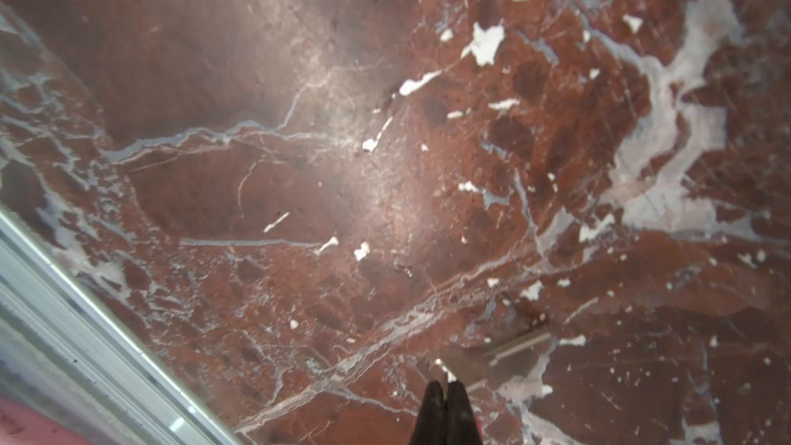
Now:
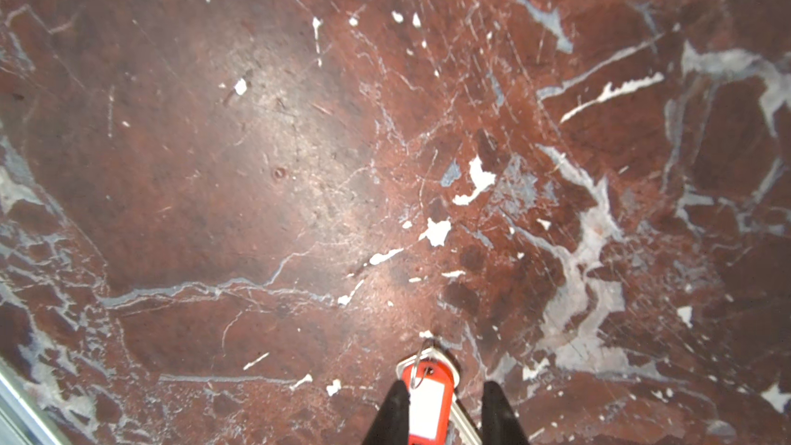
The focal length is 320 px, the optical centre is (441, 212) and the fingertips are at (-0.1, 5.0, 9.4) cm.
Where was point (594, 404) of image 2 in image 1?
[663, 269]
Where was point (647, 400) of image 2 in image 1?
[730, 265]
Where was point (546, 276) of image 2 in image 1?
[626, 103]
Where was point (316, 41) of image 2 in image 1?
out of view
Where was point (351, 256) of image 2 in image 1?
[376, 85]
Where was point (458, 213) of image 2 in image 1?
[515, 12]
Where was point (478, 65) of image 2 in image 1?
out of view
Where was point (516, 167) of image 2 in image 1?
out of view
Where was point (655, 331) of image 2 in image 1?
[760, 176]
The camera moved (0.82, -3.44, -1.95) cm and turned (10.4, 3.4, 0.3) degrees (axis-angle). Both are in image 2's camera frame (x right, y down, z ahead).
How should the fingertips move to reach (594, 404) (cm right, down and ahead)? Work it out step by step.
In image 1: (663, 269)
Lens distortion: small, but non-square pixels can throw off triangulation
Estimated depth ≈ 12.9 cm
Right of the camera ≈ 6.2 cm
Down from the camera ≈ 7.2 cm
Offset = (right, down, depth) - fingertips = (6.2, 7.2, 12.9) - (-0.1, 5.0, 9.4) = (6.3, 2.2, 3.5) cm
Would the fingertips close on that exact spot? no
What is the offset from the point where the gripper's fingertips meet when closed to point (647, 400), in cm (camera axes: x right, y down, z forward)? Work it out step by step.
In image 1: (730, 265)
Lens distortion: small, but non-square pixels can throw off triangulation
Estimated depth ≈ 12.7 cm
Right of the camera ≈ 8.2 cm
Down from the camera ≈ 7.0 cm
Offset = (right, down, depth) - fingertips = (8.2, 7.0, 12.7) - (-0.1, 5.0, 9.4) = (8.3, 2.0, 3.3) cm
Would the fingertips close on that exact spot? no
